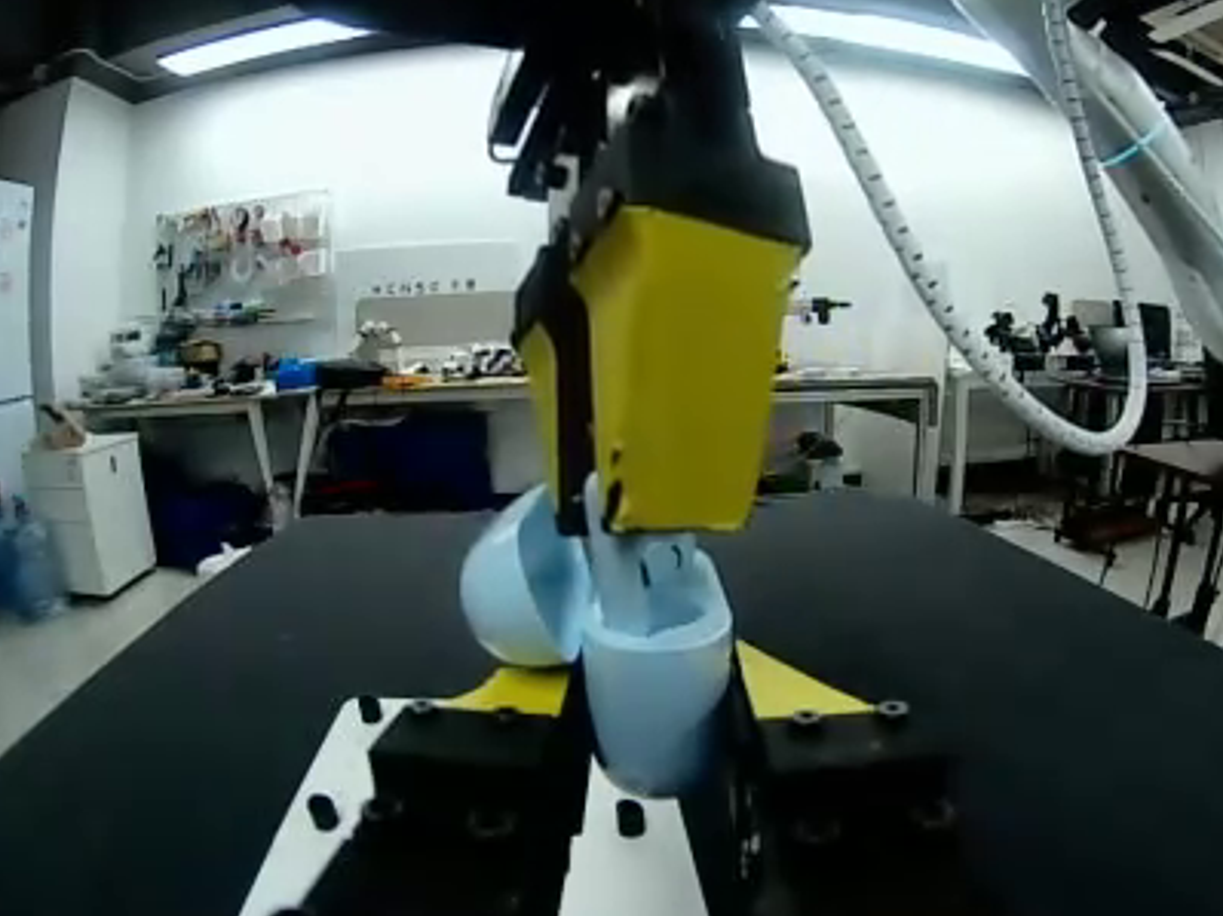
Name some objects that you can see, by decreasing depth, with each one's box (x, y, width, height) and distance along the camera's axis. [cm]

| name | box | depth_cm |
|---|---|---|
| computer monitor | [1137, 303, 34, 58] | 300.3 |
| workbench | [944, 358, 261, 157] | 246.4 |
| workbench | [77, 371, 864, 147] | 245.7 |
| computer monitor | [1088, 325, 37, 49] | 233.3 |

